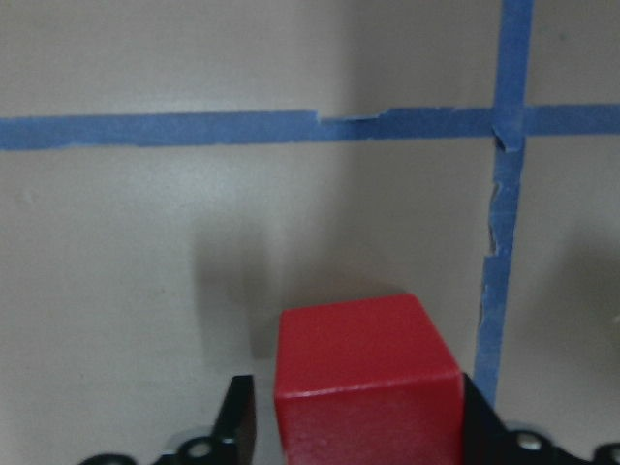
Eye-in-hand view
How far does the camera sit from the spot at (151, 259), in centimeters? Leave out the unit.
15.1
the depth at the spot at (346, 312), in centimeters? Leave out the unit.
15.3
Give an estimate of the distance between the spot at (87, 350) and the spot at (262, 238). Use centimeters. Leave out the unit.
7.5
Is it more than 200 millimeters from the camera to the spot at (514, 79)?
no
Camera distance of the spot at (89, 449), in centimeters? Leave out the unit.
17.2
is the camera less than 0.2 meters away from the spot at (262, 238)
yes
